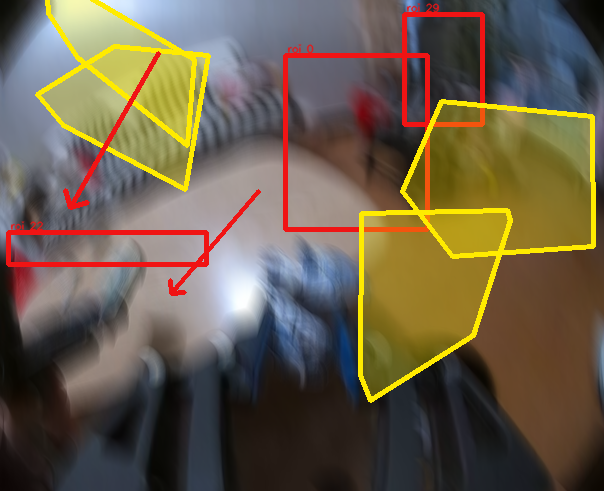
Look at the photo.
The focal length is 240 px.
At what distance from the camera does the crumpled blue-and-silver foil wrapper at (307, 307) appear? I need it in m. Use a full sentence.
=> The crumpled blue-and-silver foil wrapper at (307, 307) is at a depth of 0.106 metres.
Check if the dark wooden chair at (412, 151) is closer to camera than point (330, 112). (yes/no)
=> yes
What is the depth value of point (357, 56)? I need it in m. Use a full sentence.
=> Looking through the camera, point (357, 56) is about 1.634 metres away.
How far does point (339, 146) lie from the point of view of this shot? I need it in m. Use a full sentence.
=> Relative to the camera, point (339, 146) sits at a depth of 1.715 metres.
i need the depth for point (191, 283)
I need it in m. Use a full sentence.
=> The z-distance from the camera to point (191, 283) is 0.295 metres.
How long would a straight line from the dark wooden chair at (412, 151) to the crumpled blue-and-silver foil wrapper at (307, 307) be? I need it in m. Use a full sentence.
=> From the dark wooden chair at (412, 151) to the crumpled blue-and-silver foil wrapper at (307, 307) it is 1.054 metres.
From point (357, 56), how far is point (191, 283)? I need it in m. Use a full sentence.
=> The estimated distance from point (191, 283) to point (357, 56) is 2.383 metres.
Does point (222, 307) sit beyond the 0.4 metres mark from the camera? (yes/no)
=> no
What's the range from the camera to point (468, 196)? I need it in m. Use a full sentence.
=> In this image, the depth of point (468, 196) is roughly 1.042 metres.
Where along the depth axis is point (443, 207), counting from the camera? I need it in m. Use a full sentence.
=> The range from the camera to point (443, 207) is 1.004 metres.
